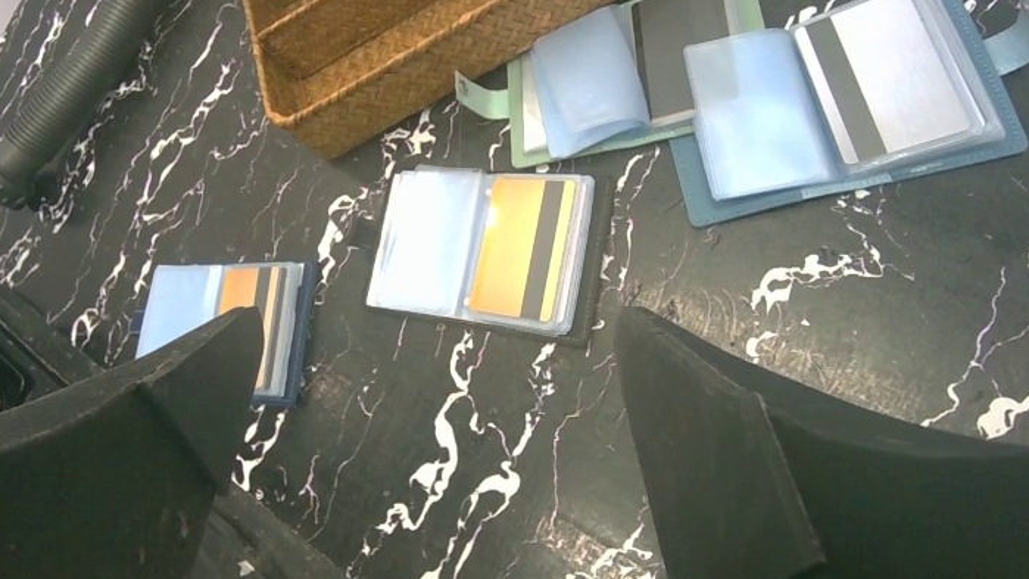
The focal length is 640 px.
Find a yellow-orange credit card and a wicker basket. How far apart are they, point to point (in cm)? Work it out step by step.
Yellow-orange credit card: at (524, 239), depth ≈ 38.9 cm
Wicker basket: at (464, 33), depth ≈ 40.0 cm
Difference across the image ≈ 13.4 cm
Depth difference = 40.0 − 38.9 = 1.1 cm
Distance = √(difference across the image² + depth difference²) = √(13.4² + 1.1²) = 13.4 cm
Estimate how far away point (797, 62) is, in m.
0.350
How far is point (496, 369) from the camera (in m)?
0.388
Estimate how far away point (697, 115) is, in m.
0.361
